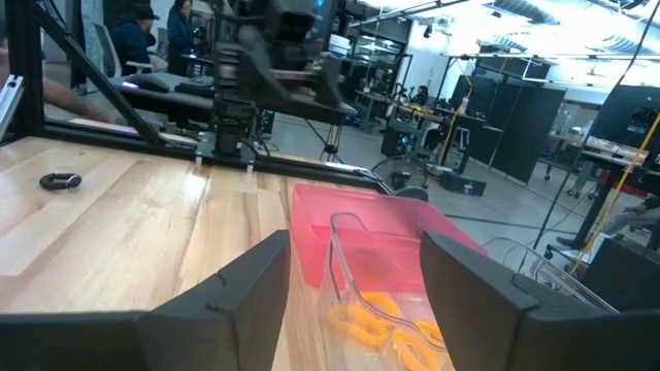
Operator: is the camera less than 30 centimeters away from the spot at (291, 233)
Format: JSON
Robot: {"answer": false}
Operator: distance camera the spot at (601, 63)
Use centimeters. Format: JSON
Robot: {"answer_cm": 453.7}
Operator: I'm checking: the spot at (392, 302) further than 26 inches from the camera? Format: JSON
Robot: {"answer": false}
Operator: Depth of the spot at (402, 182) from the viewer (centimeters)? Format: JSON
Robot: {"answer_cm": 290.6}
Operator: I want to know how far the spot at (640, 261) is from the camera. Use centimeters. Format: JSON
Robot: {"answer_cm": 170.4}
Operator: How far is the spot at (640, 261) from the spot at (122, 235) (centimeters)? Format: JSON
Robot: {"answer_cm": 229.9}
